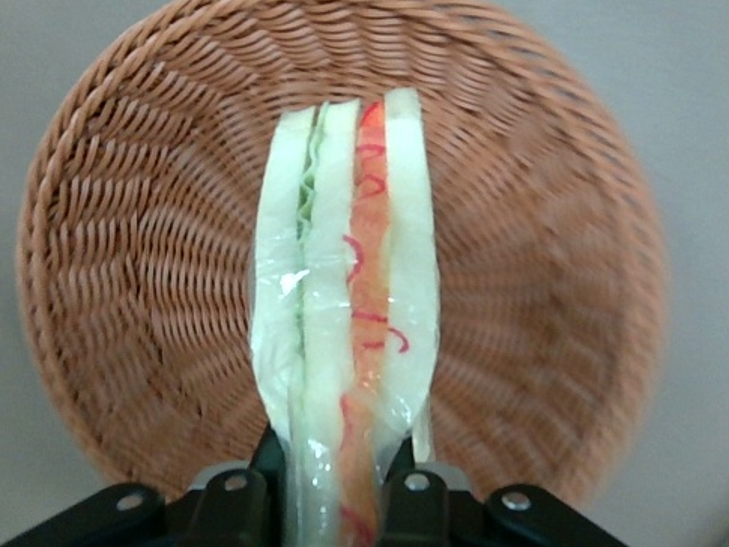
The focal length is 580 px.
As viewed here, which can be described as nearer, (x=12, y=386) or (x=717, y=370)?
(x=717, y=370)

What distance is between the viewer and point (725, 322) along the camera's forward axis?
294mm

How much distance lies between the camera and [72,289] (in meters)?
0.29

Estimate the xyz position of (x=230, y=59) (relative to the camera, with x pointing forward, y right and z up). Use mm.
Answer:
(261, -60, 97)

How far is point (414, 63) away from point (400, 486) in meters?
0.19

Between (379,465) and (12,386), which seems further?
(12,386)

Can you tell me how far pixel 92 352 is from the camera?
0.991 ft

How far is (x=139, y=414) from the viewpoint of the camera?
1.029 feet

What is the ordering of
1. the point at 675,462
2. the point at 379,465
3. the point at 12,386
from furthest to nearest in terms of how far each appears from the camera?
the point at 12,386 > the point at 675,462 > the point at 379,465

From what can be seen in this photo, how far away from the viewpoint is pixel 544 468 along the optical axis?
28.0 cm

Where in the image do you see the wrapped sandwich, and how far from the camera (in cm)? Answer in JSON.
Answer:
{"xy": [349, 316], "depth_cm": 14.0}

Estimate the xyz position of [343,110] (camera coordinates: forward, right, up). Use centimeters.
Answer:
(16.3, -0.6, 4.6)

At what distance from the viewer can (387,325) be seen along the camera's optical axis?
0.14m

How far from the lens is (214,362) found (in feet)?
1.05

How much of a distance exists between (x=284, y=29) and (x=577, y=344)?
0.20m

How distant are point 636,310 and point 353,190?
15.3 cm

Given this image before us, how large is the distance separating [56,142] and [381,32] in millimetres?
151

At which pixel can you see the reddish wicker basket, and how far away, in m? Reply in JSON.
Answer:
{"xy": [127, 211], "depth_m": 0.300}

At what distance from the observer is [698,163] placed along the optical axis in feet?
0.90
